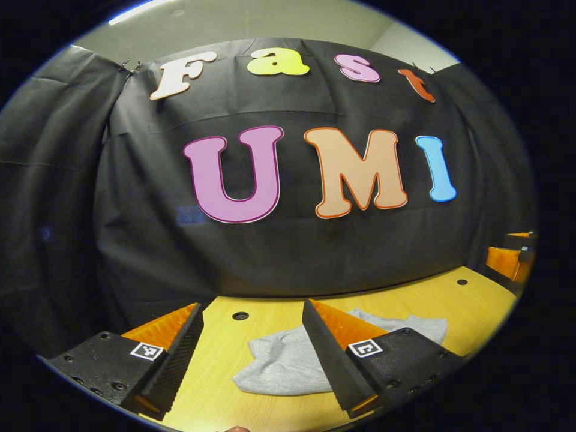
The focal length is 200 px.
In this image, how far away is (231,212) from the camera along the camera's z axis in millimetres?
506

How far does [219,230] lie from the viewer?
520 millimetres

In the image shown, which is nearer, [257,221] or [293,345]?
[293,345]

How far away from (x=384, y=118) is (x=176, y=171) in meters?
0.69

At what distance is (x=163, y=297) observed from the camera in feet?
1.62

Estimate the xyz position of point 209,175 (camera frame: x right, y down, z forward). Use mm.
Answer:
(-215, -130, 488)

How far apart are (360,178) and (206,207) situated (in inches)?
17.48

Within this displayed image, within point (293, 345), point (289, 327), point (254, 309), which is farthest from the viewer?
point (254, 309)

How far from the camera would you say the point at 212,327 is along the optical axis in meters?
0.43

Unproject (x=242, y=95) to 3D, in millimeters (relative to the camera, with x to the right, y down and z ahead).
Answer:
(-117, -424, 469)

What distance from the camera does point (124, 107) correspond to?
413 millimetres

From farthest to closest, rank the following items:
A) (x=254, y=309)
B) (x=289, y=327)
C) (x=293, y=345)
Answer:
(x=254, y=309) → (x=289, y=327) → (x=293, y=345)

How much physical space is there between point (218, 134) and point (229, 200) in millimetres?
223

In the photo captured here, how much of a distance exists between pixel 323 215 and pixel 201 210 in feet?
1.12

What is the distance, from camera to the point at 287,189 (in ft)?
1.64

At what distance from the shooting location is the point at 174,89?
17.51 inches

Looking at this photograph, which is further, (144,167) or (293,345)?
(144,167)

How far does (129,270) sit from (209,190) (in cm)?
42.4

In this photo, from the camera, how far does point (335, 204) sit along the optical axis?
0.51 metres

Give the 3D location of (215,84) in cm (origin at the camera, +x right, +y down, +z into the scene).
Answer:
(-20.8, -49.9, 45.8)

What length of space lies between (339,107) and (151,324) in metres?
0.66

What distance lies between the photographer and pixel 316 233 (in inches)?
20.65
